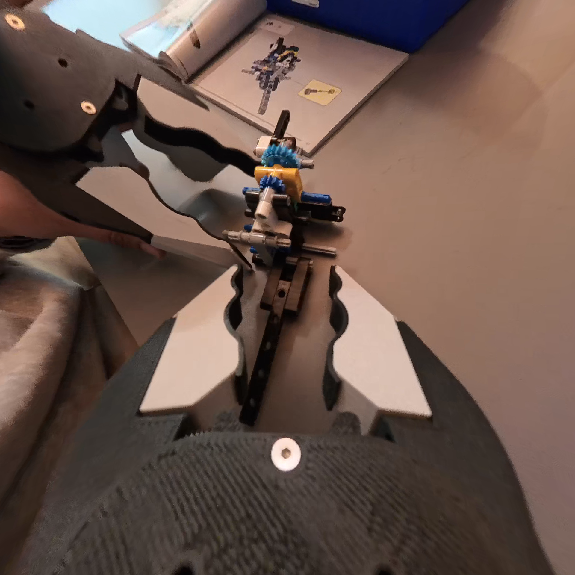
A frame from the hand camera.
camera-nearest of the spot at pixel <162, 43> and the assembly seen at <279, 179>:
The assembly seen at <279, 179>
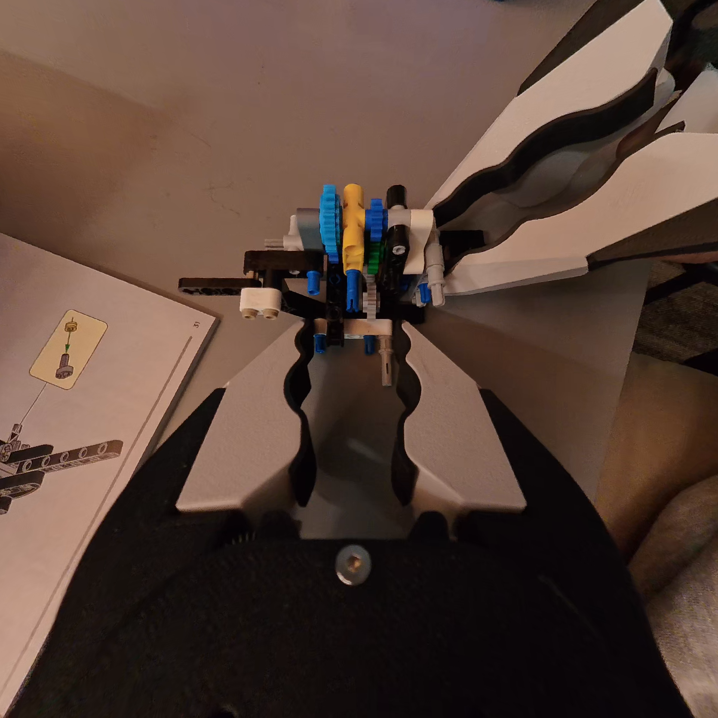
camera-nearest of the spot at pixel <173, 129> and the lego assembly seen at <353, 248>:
The lego assembly seen at <353, 248>
